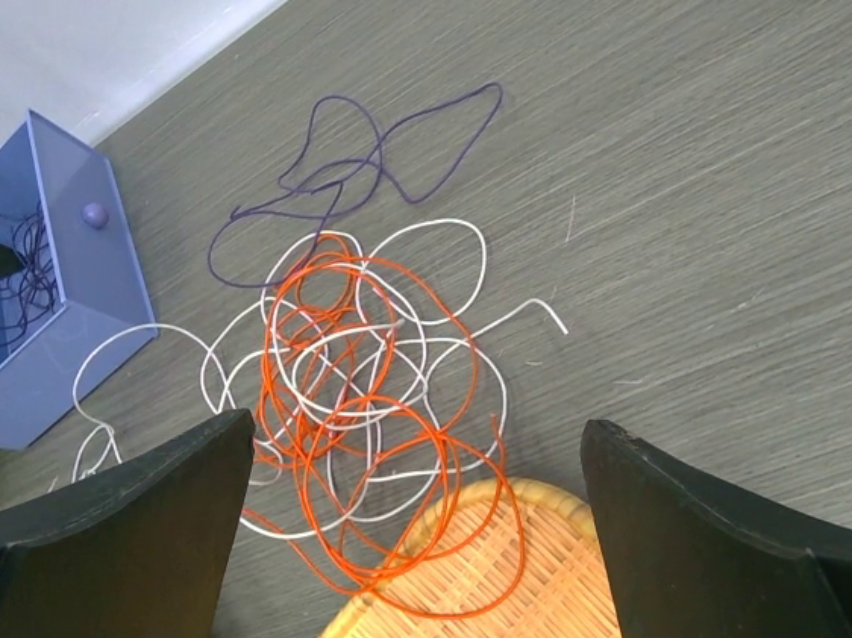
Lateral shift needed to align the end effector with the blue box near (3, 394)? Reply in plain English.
Roughly 12 inches left for the blue box.
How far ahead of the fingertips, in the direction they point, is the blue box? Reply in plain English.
The blue box: 7 inches.
